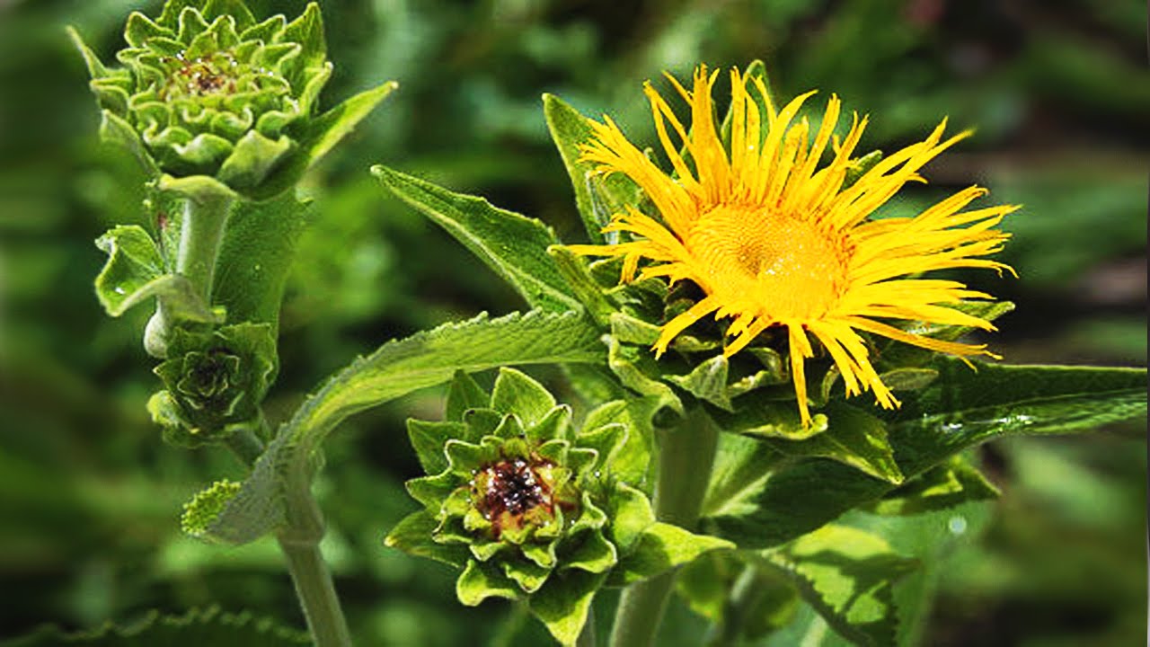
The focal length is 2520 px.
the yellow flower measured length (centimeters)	7.3
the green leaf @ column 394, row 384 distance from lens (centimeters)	41.0
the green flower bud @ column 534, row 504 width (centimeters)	4.0
